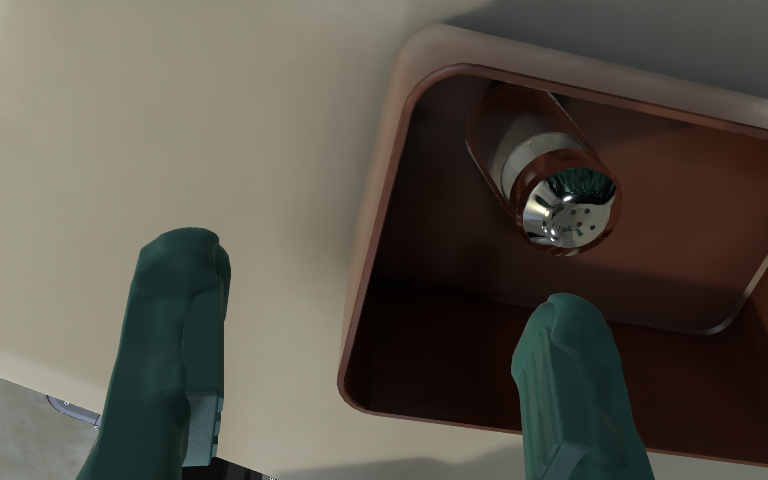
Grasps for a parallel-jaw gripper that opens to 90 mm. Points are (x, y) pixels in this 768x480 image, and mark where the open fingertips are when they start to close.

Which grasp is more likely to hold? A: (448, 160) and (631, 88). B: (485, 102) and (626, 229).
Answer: B

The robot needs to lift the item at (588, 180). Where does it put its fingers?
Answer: [[480, 223], [622, 132]]

